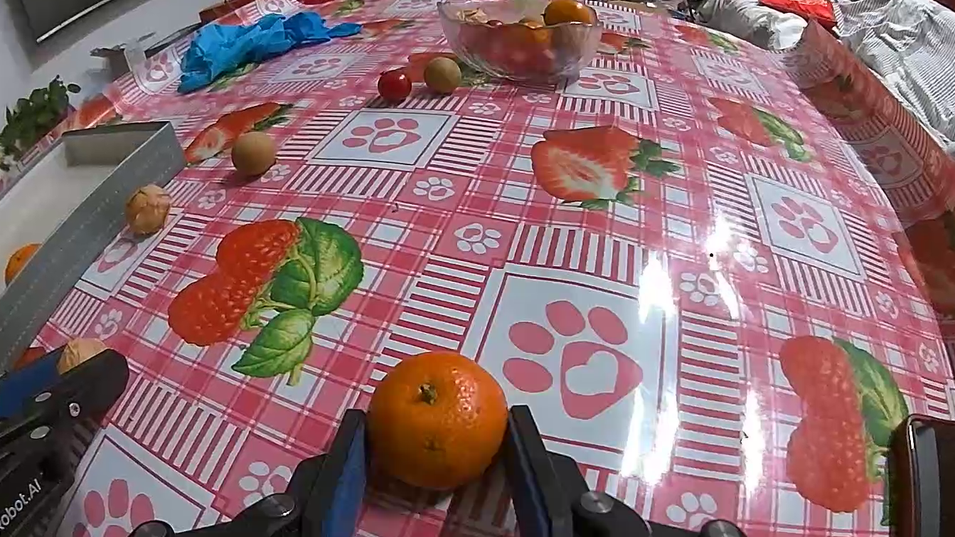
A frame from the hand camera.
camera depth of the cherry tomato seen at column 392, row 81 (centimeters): 26
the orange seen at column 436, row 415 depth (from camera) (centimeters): 10
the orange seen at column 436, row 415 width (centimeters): 3
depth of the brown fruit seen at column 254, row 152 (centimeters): 22
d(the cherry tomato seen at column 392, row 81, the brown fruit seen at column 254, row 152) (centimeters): 11
